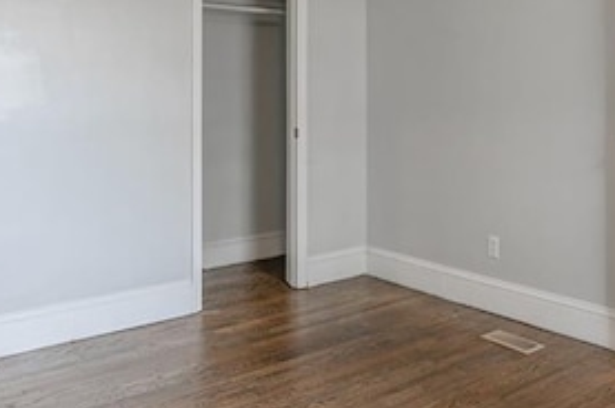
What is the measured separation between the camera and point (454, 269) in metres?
4.27

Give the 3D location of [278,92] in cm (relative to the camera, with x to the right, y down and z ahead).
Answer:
(-21, -88, 542)

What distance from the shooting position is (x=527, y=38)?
362 centimetres

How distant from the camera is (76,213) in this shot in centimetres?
381

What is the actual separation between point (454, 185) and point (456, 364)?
1.25m

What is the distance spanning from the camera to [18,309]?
3.71m

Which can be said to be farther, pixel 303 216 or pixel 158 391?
pixel 303 216

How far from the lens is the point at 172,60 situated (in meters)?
3.98

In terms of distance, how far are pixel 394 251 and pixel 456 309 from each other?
73 cm

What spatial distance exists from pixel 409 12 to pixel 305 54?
732 mm

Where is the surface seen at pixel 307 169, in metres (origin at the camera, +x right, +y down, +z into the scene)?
(0.02, -0.24, 4.62)

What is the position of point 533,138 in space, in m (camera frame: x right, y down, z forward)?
(1.23, -0.35, 3.66)

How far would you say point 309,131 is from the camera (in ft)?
15.1

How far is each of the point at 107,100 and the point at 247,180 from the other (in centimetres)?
169

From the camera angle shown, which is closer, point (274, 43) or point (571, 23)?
point (571, 23)

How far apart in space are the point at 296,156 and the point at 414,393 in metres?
1.98

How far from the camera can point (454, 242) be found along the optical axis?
425 centimetres

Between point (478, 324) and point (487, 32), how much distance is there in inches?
64.6

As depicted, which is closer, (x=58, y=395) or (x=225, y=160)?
(x=58, y=395)

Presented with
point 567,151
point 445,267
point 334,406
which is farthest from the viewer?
point 445,267

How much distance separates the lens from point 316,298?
4442 millimetres

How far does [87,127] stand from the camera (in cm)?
378

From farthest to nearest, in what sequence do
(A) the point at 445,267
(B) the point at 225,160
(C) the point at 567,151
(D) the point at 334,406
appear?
(B) the point at 225,160
(A) the point at 445,267
(C) the point at 567,151
(D) the point at 334,406
